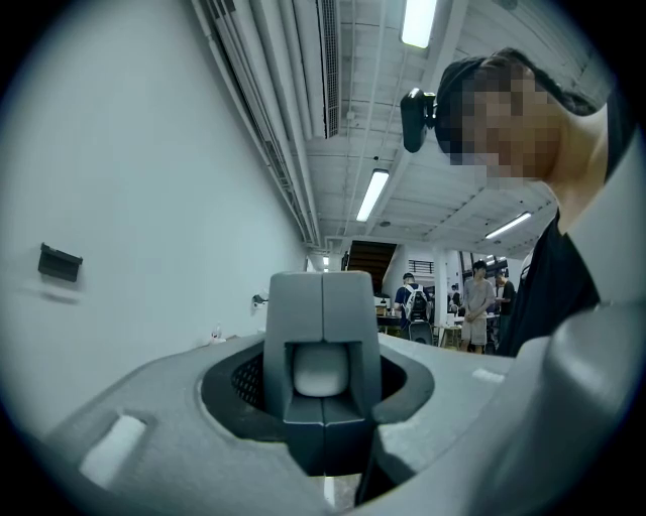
farther of point (399, 138) and point (436, 287): Point (436, 287)
viewer distance to point (383, 300): 4.0 m
distance from camera to point (240, 171): 1.3 m
point (199, 140) depth: 0.7 m
camera depth of point (444, 231): 3.0 m
point (444, 231) distance from point (399, 138): 2.8 m
distance camera to point (306, 234): 3.6 m
